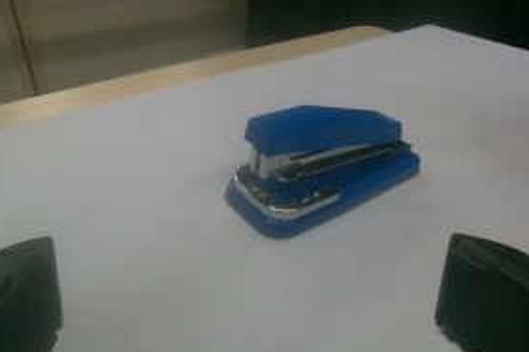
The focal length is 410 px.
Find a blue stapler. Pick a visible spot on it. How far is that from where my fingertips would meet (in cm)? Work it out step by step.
Where the fingertips would meet: at (242, 253), depth ≈ 11.4 cm
Blue stapler: at (332, 155), depth ≈ 24.6 cm
Forward = object depth - fingertip depth = 24.6 - 11.4 = 13.2 cm
Right of the fingertips ≈ 6.6 cm
Down from the fingertips ≈ -5.0 cm
Straight-line distance = sqrt(forward^2 + right^2 + down^2) = sqrt(13.2^2 + 6.6^2 + (-5.0)^2) = 15.6 cm
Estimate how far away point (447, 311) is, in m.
0.09
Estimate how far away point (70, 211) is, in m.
0.25
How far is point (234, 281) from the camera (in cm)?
20.7
